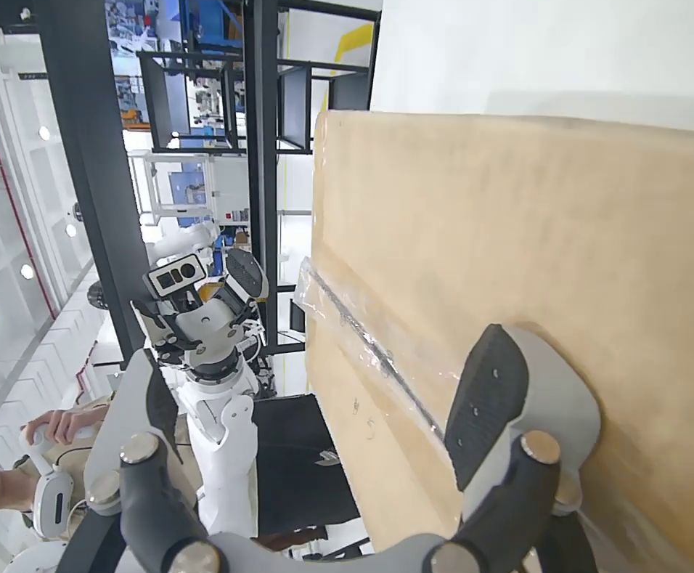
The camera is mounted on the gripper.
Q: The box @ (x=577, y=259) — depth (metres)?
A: Approximately 0.084 metres.
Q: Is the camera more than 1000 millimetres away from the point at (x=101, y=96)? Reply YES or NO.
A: NO.
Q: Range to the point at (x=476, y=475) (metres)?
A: Approximately 0.072 metres.
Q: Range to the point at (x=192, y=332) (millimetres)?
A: Approximately 358 millimetres.
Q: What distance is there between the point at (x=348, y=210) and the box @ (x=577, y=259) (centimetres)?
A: Approximately 14.3 centimetres.
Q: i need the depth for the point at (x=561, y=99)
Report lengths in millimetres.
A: Approximately 249 millimetres.
